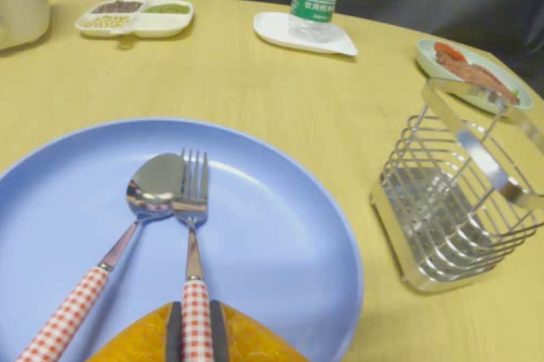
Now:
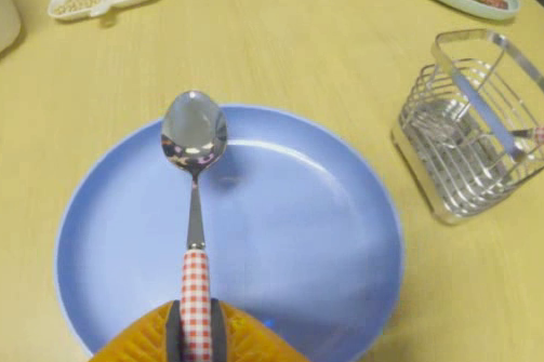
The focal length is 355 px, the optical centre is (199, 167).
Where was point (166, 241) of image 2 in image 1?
[93, 240]
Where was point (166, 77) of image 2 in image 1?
[158, 101]
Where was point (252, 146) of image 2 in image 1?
[219, 171]
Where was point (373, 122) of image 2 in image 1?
[354, 182]
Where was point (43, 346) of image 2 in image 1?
out of view
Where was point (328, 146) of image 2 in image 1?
[298, 182]
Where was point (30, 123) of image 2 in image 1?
[15, 109]
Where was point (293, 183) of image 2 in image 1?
[251, 214]
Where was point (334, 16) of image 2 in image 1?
[340, 85]
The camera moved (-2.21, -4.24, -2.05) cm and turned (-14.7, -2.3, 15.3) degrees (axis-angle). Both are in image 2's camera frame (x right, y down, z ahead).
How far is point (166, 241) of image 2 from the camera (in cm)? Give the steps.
Match in image 1: (93, 240)
Lens distortion: too large to triangulate
Depth ≈ 21.6 cm
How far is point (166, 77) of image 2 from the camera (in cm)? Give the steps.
Match in image 1: (158, 101)
Lens distortion: too large to triangulate
Depth ≈ 31.0 cm
